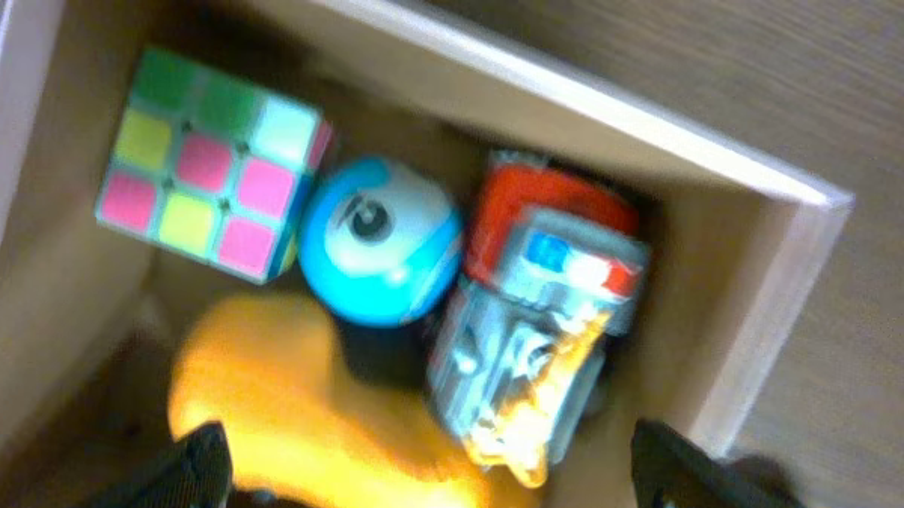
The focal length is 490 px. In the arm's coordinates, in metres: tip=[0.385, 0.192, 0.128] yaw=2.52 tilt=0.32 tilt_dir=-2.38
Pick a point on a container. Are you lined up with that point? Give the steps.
Container: at (588, 112)
Where the gripper would land: (402, 324)
Error right in the picture ≈ 0.044 m
Error up in the picture ≈ 0.071 m
Picture right, in the arm's axes = (cos(yaw), sin(yaw)) = (cos(2.52), sin(2.52)) = (-0.813, 0.582)
Picture up, in the arm's axes = (-sin(yaw), cos(yaw)) = (-0.582, -0.813)
Move = error right * picture right + error up * picture up = 0.044 * (-0.813, 0.582) + 0.071 * (-0.582, -0.813) = (-0.077, -0.032) m
New position = tip + move = (0.385, 0.192) + (-0.077, -0.032) = (0.308, 0.160) m
Distance to move = sqrt((-0.077)^2 + (-0.032)^2) = 0.083 m
Lined up (within 0.02 m)? 0.083 >= 0.02, so no
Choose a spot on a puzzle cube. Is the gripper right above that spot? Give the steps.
Puzzle cube: at (219, 181)
Where the gripper would land: (402, 324)
Error right in the picture ≈ -0.060 m
Error up in the picture ≈ 0.056 m
Picture right, in the arm's axes = (cos(yaw), sin(yaw)) = (cos(2.52), sin(2.52)) = (-0.813, 0.582)
Picture up, in the arm's axes = (-sin(yaw), cos(yaw)) = (-0.582, -0.813)
Move = error right * picture right + error up * picture up = -0.060 * (-0.813, 0.582) + 0.056 * (-0.582, -0.813) = (0.016, -0.080) m
New position = tip + move = (0.385, 0.192) + (0.016, -0.080) = (0.401, 0.112) m
Distance to move = sqrt(0.016^2 + (-0.080)^2) = 0.082 m
Lined up (within 0.02 m)? 0.082 >= 0.02, so no
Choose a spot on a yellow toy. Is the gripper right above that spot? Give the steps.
Yellow toy: at (300, 416)
Where the gripper would land: (402, 324)
Error right in the picture ≈ -0.035 m
Error up in the picture ≈ -0.020 m
Picture right, in the arm's axes = (cos(yaw), sin(yaw)) = (cos(2.52), sin(2.52)) = (-0.813, 0.582)
Picture up, in the arm's axes = (-sin(yaw), cos(yaw)) = (-0.582, -0.813)
Move = error right * picture right + error up * picture up = -0.035 * (-0.813, 0.582) + (-0.020) * (-0.582, -0.813) = (0.040, -0.004) m
New position = tip + move = (0.385, 0.192) + (0.040, -0.004) = (0.425, 0.188) m
Distance to move = sqrt(0.040^2 + (-0.004)^2) = 0.040 m
Lined up (within 0.02 m)? 0.040 >= 0.02, so no
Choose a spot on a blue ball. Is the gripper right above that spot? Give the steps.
Blue ball: at (380, 243)
Where the gripper would land: (402, 324)
Error right in the picture ≈ -0.008 m
Error up in the picture ≈ 0.036 m
Picture right, in the arm's axes = (cos(yaw), sin(yaw)) = (cos(2.52), sin(2.52)) = (-0.813, 0.582)
Picture up, in the arm's axes = (-sin(yaw), cos(yaw)) = (-0.582, -0.813)
Move = error right * picture right + error up * picture up = -0.008 * (-0.813, 0.582) + 0.036 * (-0.582, -0.813) = (-0.014, -0.034) m
New position = tip + move = (0.385, 0.192) + (-0.014, -0.034) = (0.371, 0.158) m
Distance to move = sqrt((-0.014)^2 + (-0.034)^2) = 0.037 m
Lined up (within 0.02 m)? 0.037 >= 0.02, so no
